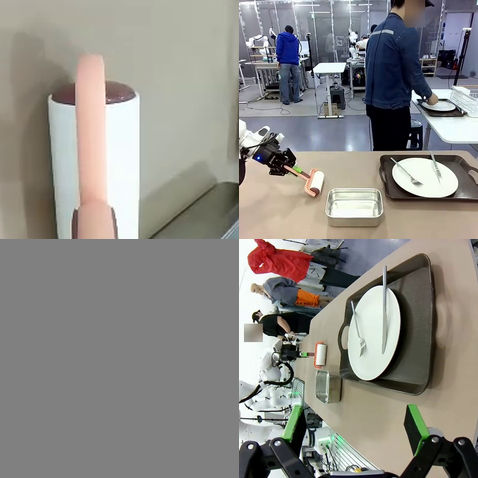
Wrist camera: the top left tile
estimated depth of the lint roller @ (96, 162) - 6.2 inches
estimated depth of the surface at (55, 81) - 8.7 inches
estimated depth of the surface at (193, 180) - 15.1 inches
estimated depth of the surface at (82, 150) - 6.2 inches
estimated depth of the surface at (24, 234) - 8.6 inches
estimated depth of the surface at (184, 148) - 14.0 inches
